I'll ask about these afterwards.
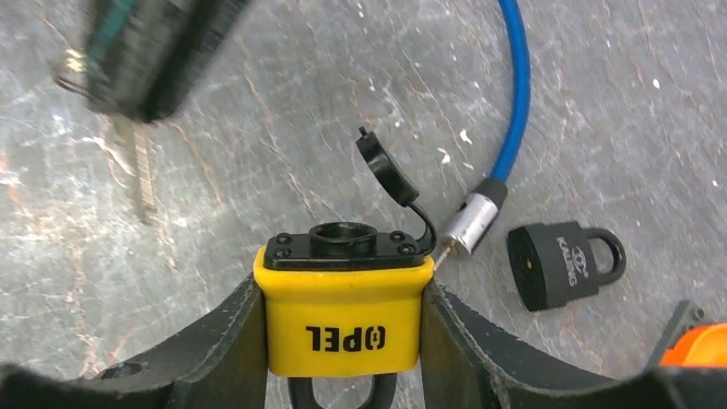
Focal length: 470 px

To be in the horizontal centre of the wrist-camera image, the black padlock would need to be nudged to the left.
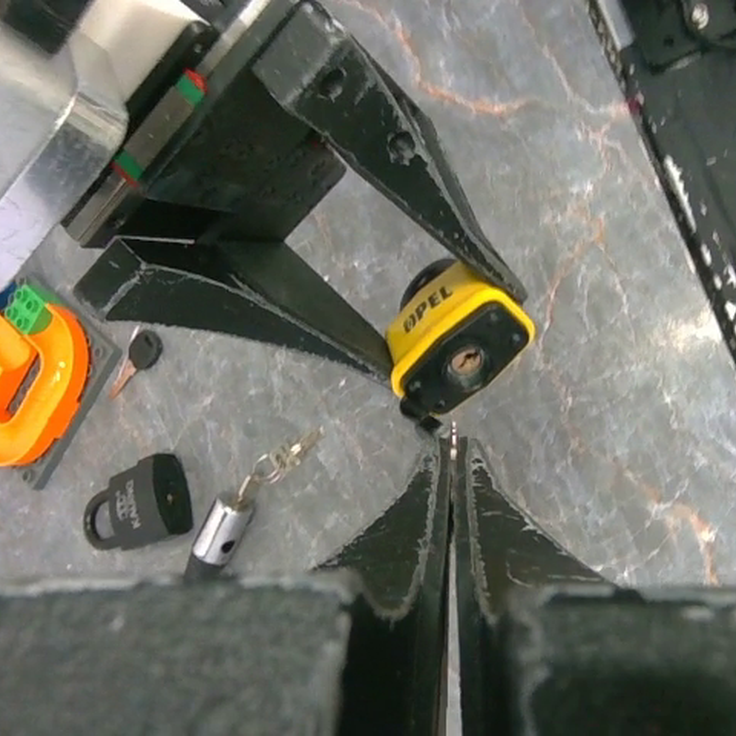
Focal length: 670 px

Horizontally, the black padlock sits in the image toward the left.
